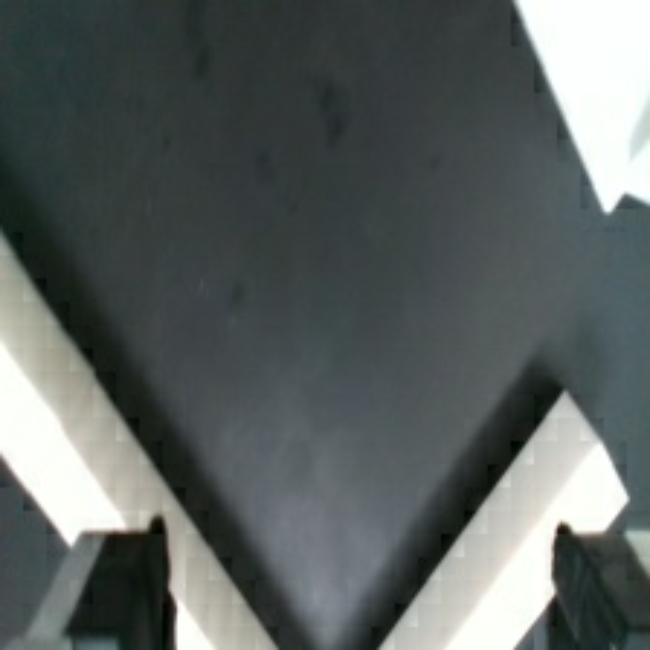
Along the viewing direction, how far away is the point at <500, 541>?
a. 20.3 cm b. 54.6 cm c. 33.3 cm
a

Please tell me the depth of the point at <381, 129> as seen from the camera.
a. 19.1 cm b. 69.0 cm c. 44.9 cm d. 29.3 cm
a

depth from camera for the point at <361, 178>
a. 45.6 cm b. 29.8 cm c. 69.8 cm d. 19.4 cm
d

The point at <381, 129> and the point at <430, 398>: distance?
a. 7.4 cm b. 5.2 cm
a

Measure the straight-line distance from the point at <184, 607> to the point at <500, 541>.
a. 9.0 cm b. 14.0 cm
b

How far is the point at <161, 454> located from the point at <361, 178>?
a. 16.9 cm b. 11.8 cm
b

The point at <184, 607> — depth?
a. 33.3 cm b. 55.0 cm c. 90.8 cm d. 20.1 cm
d

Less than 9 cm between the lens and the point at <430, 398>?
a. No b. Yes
a

